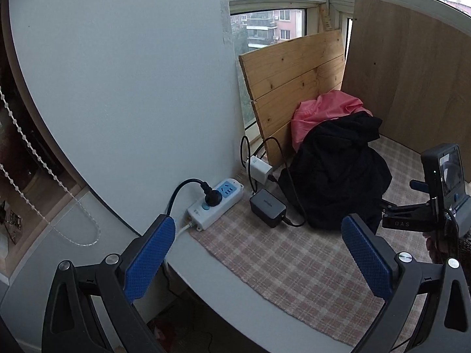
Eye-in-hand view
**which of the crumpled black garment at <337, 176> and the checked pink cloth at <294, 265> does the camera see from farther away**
crumpled black garment

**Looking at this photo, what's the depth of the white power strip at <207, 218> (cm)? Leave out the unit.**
35.5

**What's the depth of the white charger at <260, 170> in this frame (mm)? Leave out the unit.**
407

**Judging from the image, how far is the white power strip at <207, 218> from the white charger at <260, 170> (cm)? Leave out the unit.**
14.2

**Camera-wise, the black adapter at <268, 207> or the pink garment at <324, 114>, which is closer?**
black adapter

